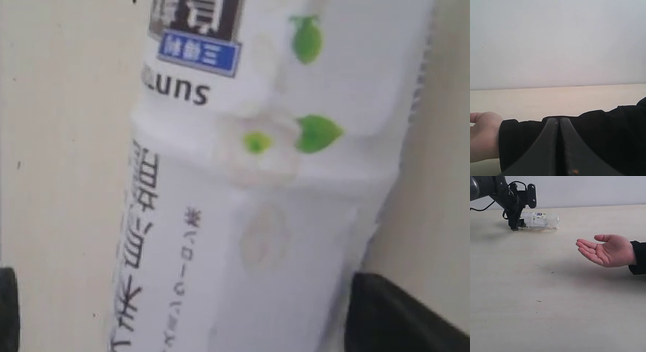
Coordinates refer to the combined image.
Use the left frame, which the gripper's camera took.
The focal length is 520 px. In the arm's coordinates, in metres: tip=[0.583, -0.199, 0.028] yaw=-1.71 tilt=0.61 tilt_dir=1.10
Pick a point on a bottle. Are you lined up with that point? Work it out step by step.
Bottle: pixel (260, 214)
Spot straight below the gripper: (190, 308)
Gap right in the picture ≈ 0.020 m
Gap up in the picture ≈ 0.026 m
Picture right, in the arm's axes = (cos(yaw), sin(yaw)) = (cos(-1.71), sin(-1.71)) = (-0.139, -0.990)
Picture up, in the arm's axes = (-sin(yaw), cos(yaw)) = (0.990, -0.139)
Move = gap right × picture right + gap up × picture up = 0.020 × (-0.139, -0.990) + 0.026 × (0.990, -0.139) = (0.023, -0.023) m
Target = tip + move = (0.583, -0.199) + (0.023, -0.023) = (0.606, -0.222) m
Distance to move = √(0.023² + (-0.023)²) = 0.033 m
Lined up (within 0.02 m)? 0.033 ≥ 0.02, so no
